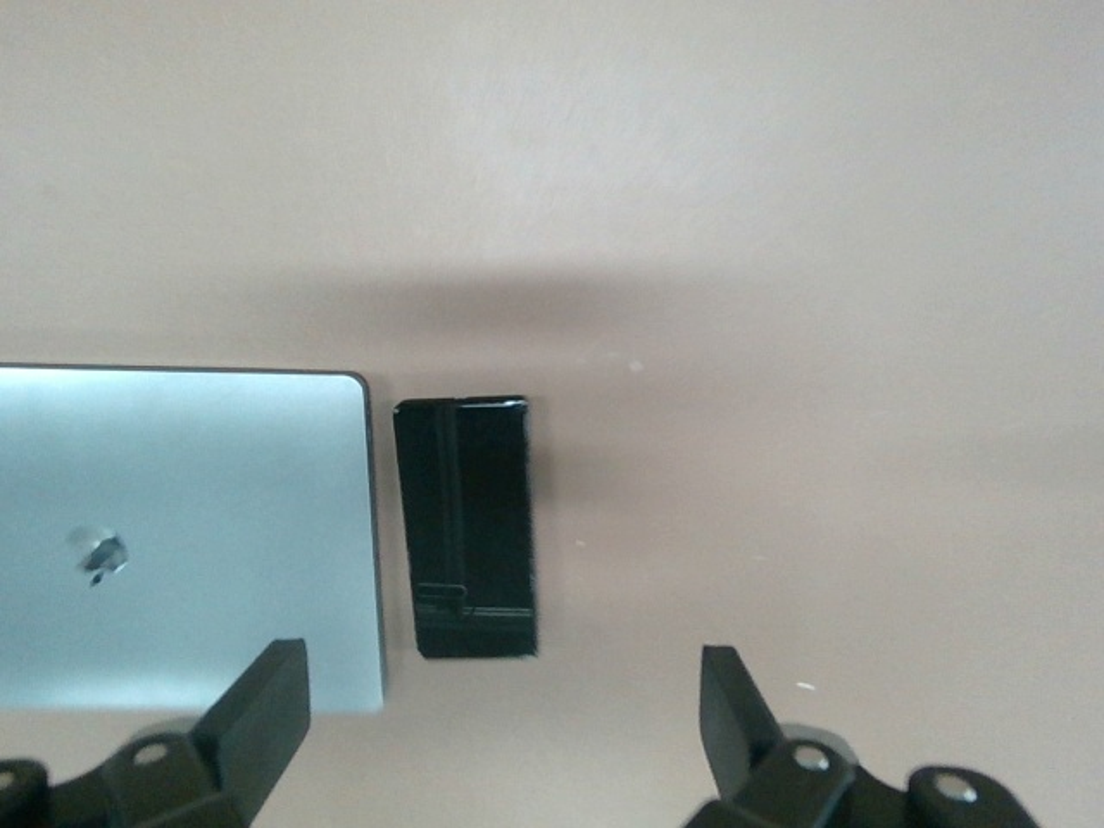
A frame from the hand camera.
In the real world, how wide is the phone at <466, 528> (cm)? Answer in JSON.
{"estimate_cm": 7.0}

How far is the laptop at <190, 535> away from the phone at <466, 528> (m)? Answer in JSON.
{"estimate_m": 0.153}

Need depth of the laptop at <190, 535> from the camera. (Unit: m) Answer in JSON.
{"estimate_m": 0.369}

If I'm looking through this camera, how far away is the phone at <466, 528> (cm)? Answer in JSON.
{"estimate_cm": 37.2}

